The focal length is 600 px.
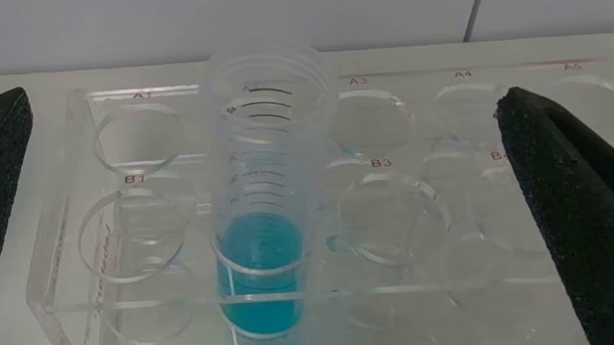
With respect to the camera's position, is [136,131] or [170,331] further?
[136,131]

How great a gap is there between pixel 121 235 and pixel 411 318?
4.75 inches

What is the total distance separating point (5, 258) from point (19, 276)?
1.4 centimetres

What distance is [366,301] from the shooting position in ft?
0.76

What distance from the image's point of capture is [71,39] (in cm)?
30.5

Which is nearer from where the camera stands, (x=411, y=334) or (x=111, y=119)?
(x=411, y=334)

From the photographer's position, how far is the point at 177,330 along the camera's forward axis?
224 millimetres

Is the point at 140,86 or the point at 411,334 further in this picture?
the point at 140,86

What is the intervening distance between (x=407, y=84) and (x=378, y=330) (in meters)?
0.14

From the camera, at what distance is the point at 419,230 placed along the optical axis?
247 millimetres

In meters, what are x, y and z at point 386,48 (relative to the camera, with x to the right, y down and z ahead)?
(0.044, -0.071, 0.345)

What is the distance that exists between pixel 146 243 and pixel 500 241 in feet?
0.46

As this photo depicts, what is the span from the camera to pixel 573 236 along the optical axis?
103 millimetres

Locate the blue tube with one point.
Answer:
(262, 237)

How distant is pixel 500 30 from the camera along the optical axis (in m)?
0.35

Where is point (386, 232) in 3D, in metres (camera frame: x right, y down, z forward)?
(0.030, 0.023, 0.245)

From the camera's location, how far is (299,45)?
0.33 m

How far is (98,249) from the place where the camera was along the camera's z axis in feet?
0.79
